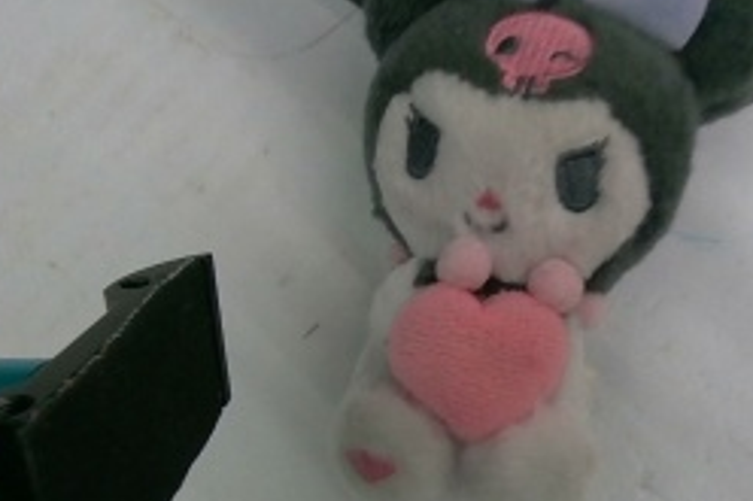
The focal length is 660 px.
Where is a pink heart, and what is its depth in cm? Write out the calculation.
Position in the image: (478, 350)
Edges: (417, 298), (539, 402)
Size in pixels = √((539 - 417)² + (402 - 298)²) = 160 px
Real size ≈ 2.6 cm
Depth = focal length × real size / size in pixels = 660 × 2.6 / 160 = 10.7 cm
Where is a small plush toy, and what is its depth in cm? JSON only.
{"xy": [563, 62], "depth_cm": 11.3}
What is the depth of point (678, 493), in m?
0.150
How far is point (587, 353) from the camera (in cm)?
16.0
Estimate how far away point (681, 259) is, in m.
0.166
